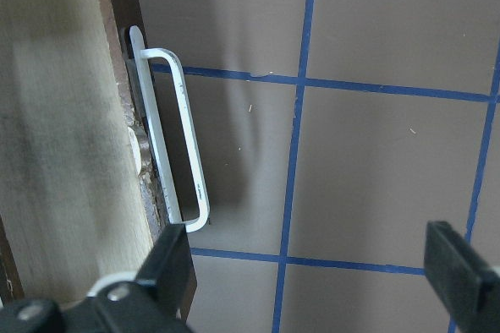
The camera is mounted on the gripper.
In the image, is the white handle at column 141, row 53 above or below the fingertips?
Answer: Above
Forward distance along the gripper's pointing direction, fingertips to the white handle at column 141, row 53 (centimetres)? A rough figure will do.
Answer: Approximately 19 centimetres
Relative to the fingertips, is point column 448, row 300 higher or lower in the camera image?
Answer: Lower
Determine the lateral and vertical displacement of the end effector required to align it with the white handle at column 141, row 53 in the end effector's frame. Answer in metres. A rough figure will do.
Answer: 0.13 metres to the left; 0.07 metres up
